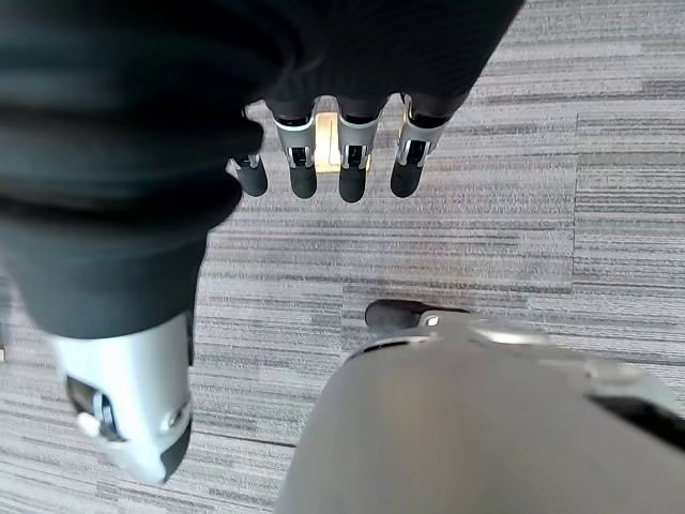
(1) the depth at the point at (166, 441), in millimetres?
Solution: Approximately 73 millimetres
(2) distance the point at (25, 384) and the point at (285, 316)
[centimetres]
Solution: Approximately 63.8 centimetres
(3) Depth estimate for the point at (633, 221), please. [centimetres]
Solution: Approximately 50.1 centimetres
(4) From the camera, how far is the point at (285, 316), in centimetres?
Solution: Approximately 60.0 centimetres
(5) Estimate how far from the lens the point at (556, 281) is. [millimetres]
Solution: Approximately 524 millimetres
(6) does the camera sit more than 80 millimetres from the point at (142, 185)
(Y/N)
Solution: N
